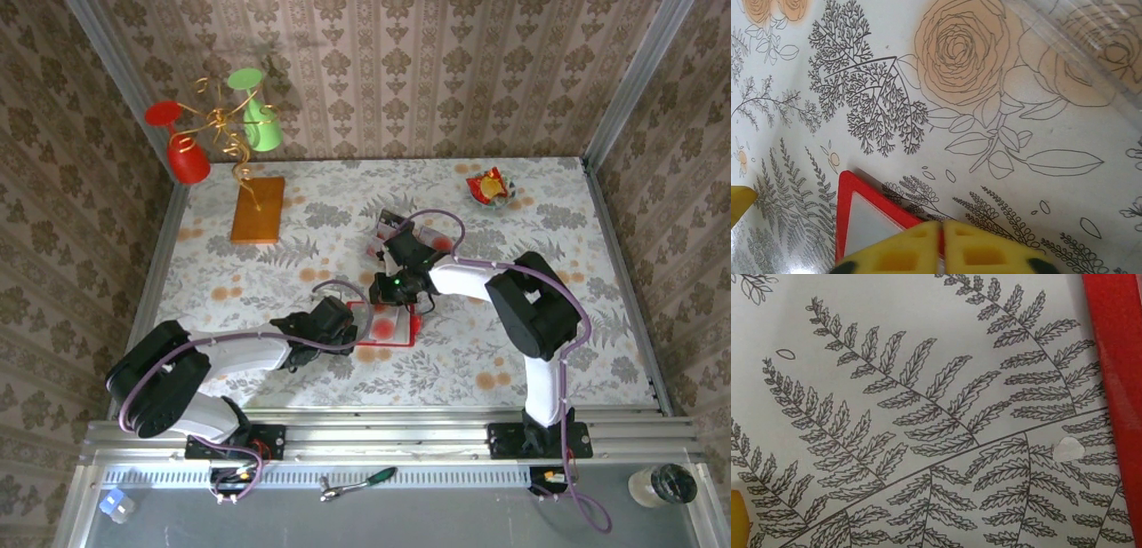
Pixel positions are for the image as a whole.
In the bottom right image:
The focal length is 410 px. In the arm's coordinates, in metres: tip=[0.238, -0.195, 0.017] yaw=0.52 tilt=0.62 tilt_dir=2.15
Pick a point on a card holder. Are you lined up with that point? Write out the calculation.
Card holder: pixel (1104, 313)
Spot straight below the gripper: (952, 502)
Offset right in the picture: about 0.037 m
Offset up in the picture: about 0.043 m
Picture right, in the arm's axes = (cos(yaw), sin(yaw)) = (cos(0.52), sin(0.52)) = (0.868, 0.497)
Picture up, in the arm's axes = (-sin(yaw), cos(yaw)) = (-0.497, 0.868)
Move = offset right * picture right + offset up * picture up = 0.037 * (0.868, 0.497) + 0.043 * (-0.497, 0.868) = (0.011, 0.056) m
Goal = tip + move = (0.238, -0.195) + (0.011, 0.056) = (0.249, -0.139) m
Distance to move = sqrt(0.011^2 + 0.056^2) = 0.057 m
Lined up (within 0.02 m)? 0.057 >= 0.02, so no
